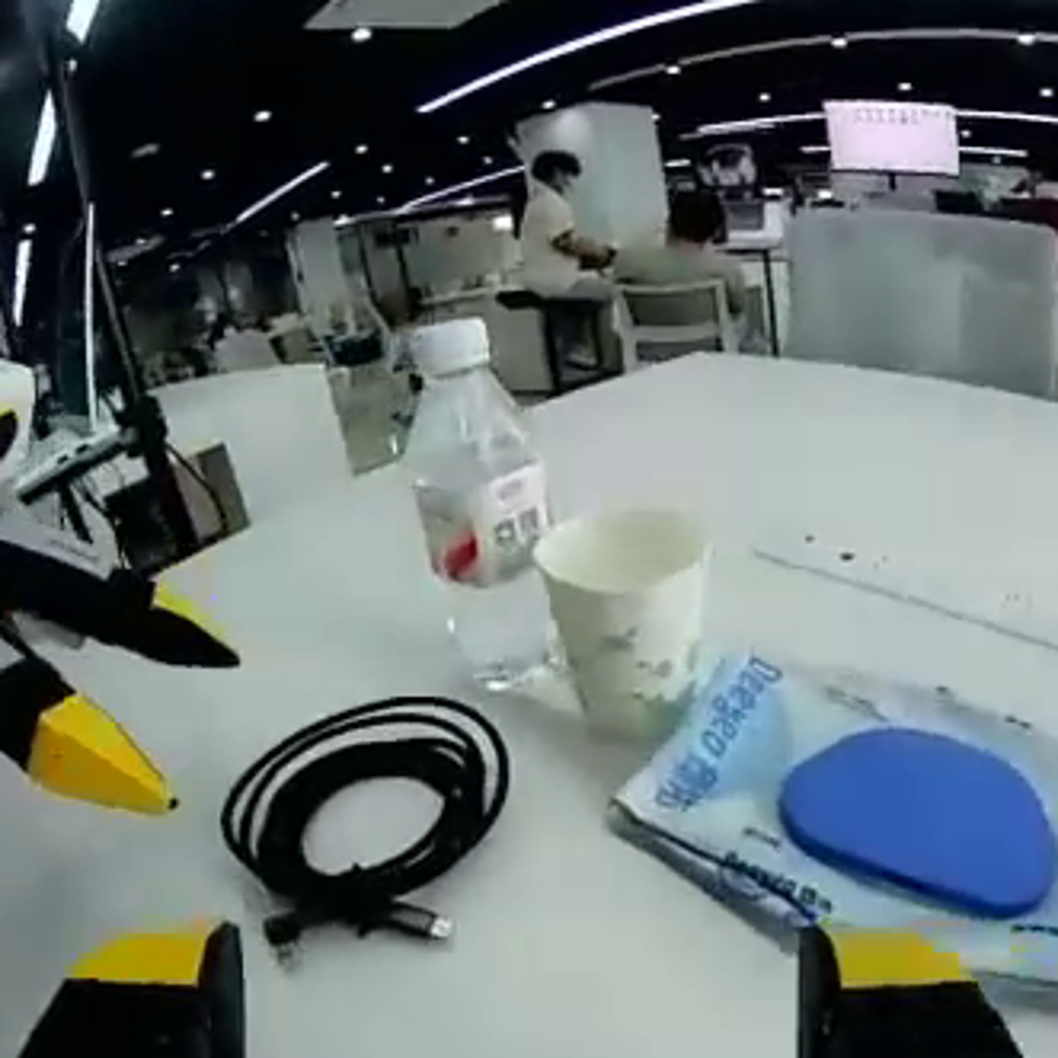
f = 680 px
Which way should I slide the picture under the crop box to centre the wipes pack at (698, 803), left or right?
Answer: Left
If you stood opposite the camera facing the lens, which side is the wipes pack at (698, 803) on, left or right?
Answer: Left
